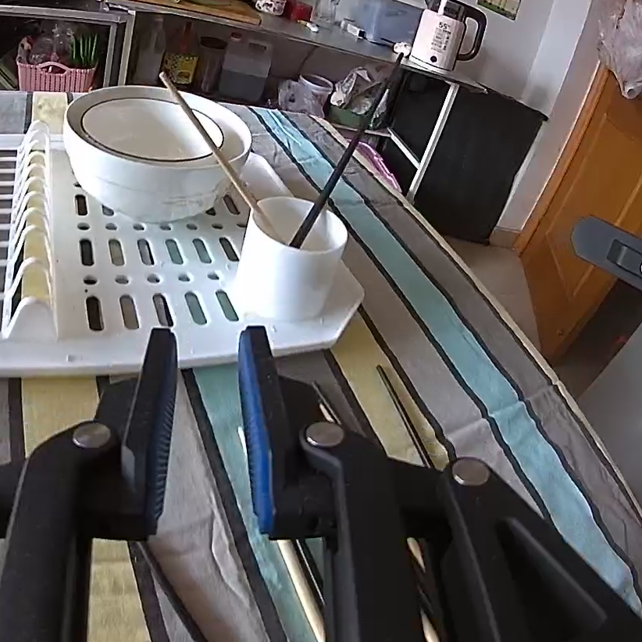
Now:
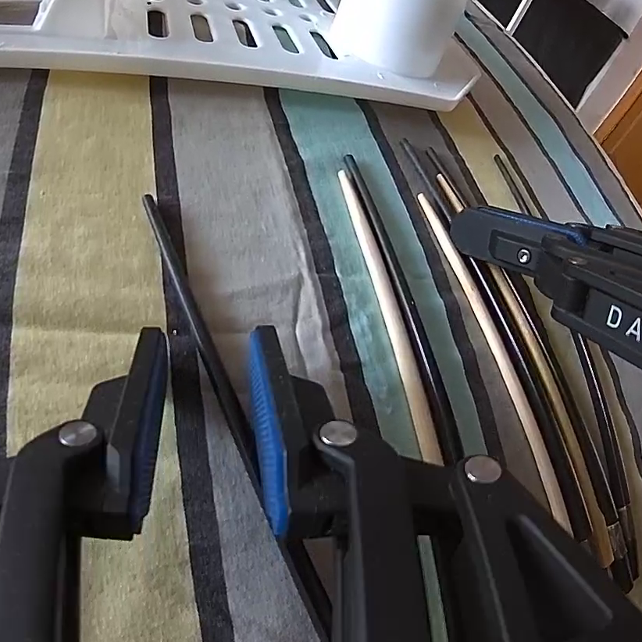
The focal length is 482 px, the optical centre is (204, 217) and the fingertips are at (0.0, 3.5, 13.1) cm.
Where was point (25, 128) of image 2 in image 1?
[14, 426]
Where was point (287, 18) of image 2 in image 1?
[197, 281]
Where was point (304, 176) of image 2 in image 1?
[212, 438]
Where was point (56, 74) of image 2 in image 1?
[27, 378]
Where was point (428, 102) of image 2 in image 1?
[312, 347]
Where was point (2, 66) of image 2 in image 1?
out of view
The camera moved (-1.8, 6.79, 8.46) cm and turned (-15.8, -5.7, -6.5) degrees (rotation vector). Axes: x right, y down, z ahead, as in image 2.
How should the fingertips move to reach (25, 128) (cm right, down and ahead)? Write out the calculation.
In image 1: (14, 426)
Lens distortion: too large to triangulate
Estimated depth: about 17.1 cm
Right of the camera: about -6.8 cm
Down from the camera: about -3.4 cm
Offset = (right, down, depth) - fingertips = (-6.8, -3.4, 17.1) - (0.0, 3.5, 13.1) = (-6.8, -6.9, 4.0) cm
Between the fingers? no
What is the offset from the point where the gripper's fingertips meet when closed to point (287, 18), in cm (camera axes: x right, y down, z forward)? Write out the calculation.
In image 1: (197, 281)
Lens distortion: too large to triangulate
Estimated depth: about 26.0 cm
Right of the camera: about 4.9 cm
Down from the camera: about -11.6 cm
Offset = (right, down, depth) - fingertips = (4.9, -11.6, 26.0) - (0.0, 3.5, 13.1) = (4.9, -15.1, 12.9) cm
Between the fingers? no
